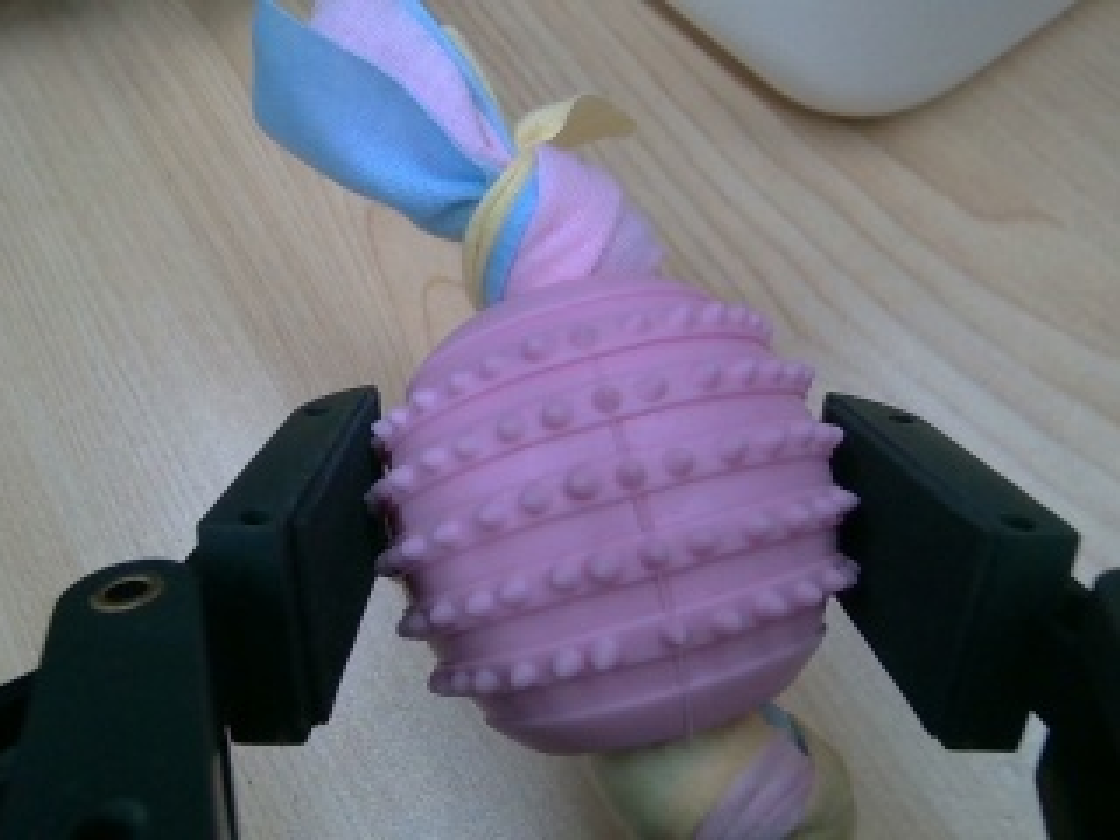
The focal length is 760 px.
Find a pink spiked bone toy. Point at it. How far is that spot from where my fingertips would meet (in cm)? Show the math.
Where the fingertips would meet: at (597, 464), depth ≈ 11.2 cm
Pink spiked bone toy: at (614, 502), depth ≈ 7.5 cm
Forward = object depth − fingertip depth = 7.5 − 11.2 = -3.7 cm
Right of the fingertips ≈ -0.1 cm
Down from the fingertips ≈ 0.2 cm
Straight-line distance = √(forward² + right² + down²) = √((-3.7)² + (-0.1)² + 0.2²) = 3.7 cm
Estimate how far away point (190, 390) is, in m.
0.190
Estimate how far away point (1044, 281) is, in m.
0.174
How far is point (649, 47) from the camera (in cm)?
21.0
